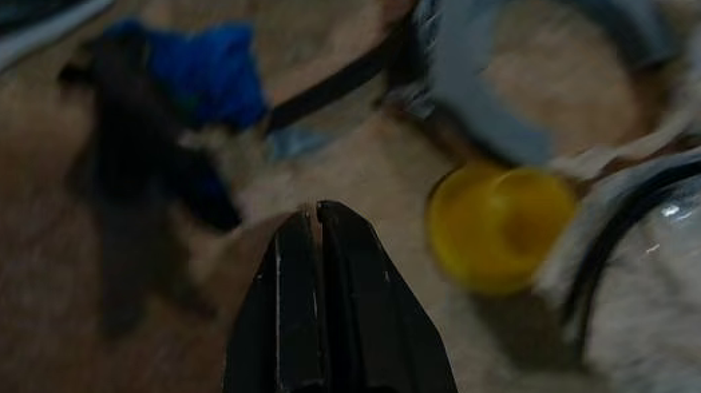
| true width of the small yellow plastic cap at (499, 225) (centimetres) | 2.6 |
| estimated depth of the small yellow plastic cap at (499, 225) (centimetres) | 11.9 |
